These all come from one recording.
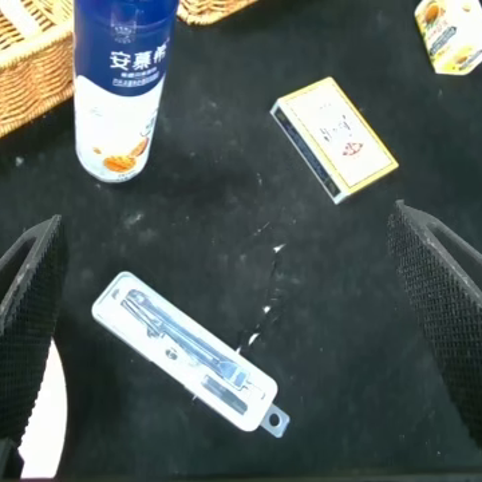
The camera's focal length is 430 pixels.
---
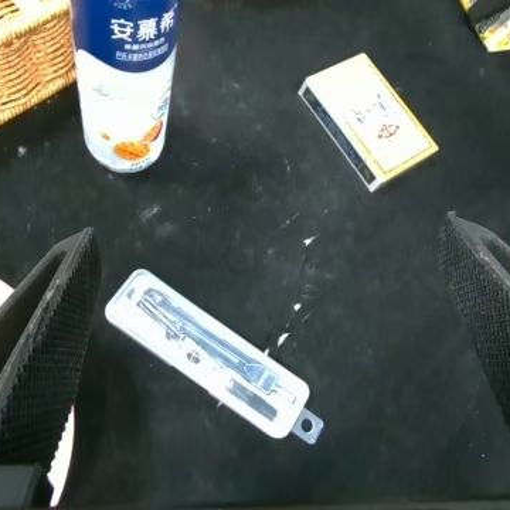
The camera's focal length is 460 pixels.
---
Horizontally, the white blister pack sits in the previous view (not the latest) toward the left.
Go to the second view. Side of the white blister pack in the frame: left.
